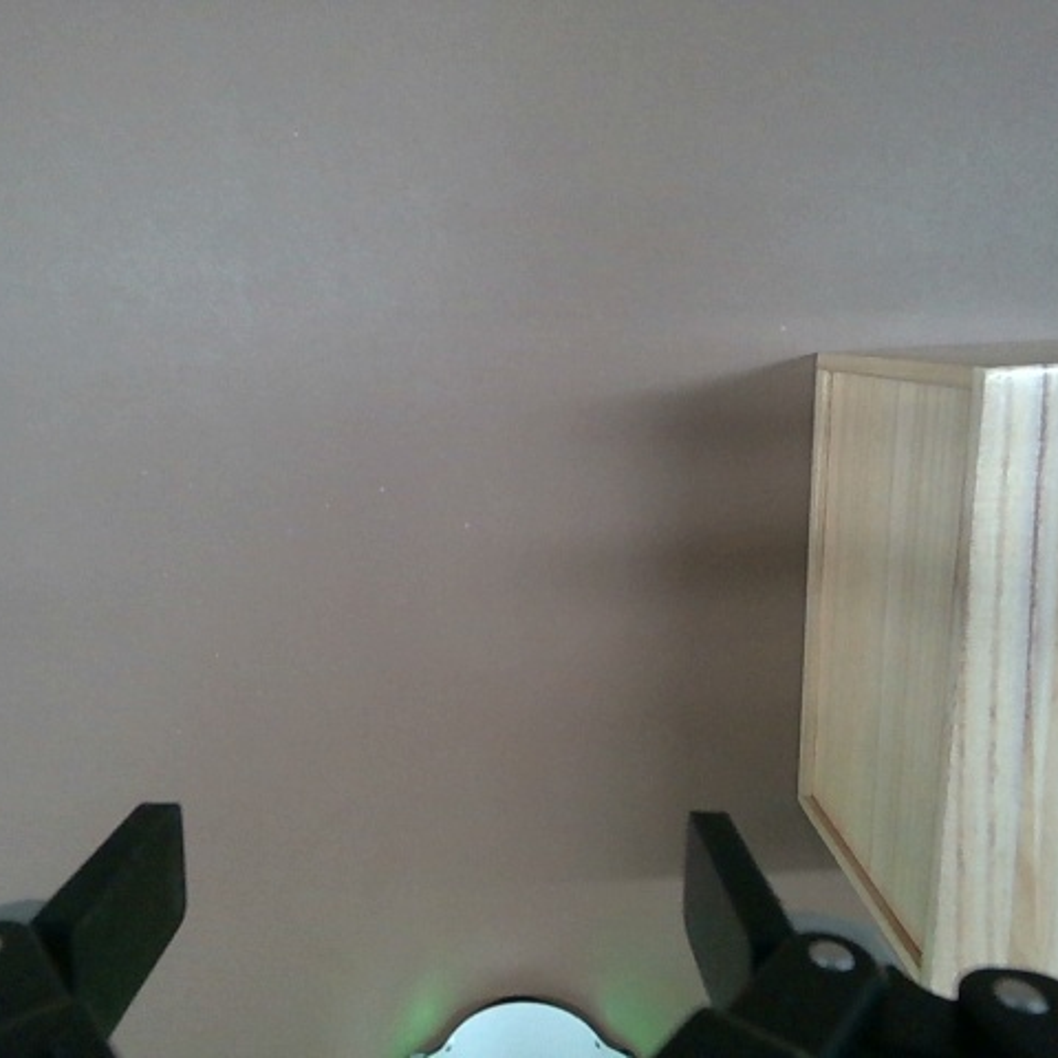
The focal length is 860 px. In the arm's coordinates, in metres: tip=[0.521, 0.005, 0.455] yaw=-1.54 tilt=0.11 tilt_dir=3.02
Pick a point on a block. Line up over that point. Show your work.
Block: at (995, 677)
Where the gripper would land: (485, 498)
Error right in the image ≈ 0.255 m
Error up in the image ≈ -0.063 m
Image right, in the arm's axes = (cos(yaw), sin(yaw)) = (cos(-1.54), sin(-1.54)) = (0.031, -1.000)
Image up, in the arm's axes = (-sin(yaw), cos(yaw)) = (1.000, 0.031)
Move = error right × image right + error up × image up = 0.255 × (0.031, -1.000) + (-0.063) × (1.000, 0.031) = (-0.055, -0.257) m
Goal = tip + move = (0.521, 0.005) + (-0.055, -0.257) = (0.466, -0.252) m
Length of the move = √((-0.055)² + (-0.257)²) = 0.263 m
Lined up before the move (within 0.02 m)? 0.263 ≥ 0.02, so no
